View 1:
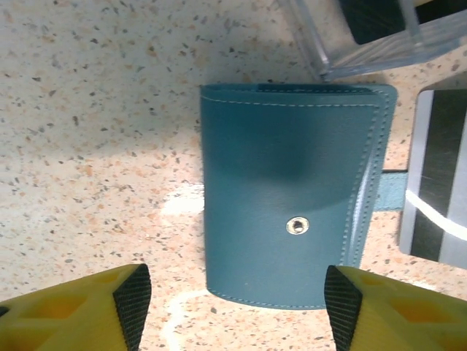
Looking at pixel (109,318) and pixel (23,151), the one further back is pixel (23,151).
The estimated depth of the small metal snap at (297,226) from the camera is 0.120 metres.
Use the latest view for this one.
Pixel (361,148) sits 0.107 metres from the camera.
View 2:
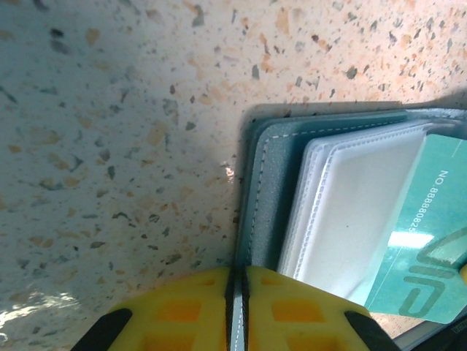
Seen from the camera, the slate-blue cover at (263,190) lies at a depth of 0.078 metres.
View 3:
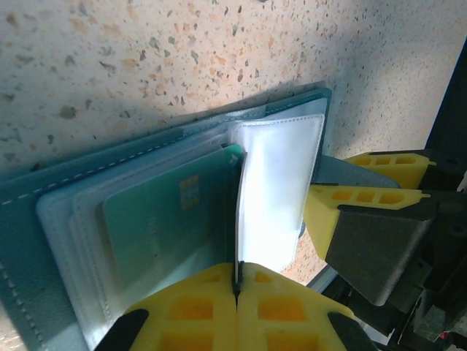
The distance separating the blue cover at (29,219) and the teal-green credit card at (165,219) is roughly 0.038 metres.
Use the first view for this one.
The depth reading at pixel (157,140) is 0.132 metres.
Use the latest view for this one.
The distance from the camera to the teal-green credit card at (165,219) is 0.096 metres.
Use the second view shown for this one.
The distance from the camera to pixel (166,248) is 0.075 metres.
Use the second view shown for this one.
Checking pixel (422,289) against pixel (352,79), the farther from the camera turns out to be pixel (422,289).
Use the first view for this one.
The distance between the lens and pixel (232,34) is 0.114 metres.
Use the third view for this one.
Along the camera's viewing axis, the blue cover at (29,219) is 0.070 metres out.
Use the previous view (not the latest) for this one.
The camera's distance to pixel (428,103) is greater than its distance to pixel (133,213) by 0.035 metres.
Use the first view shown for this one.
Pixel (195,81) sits 0.121 metres from the camera.
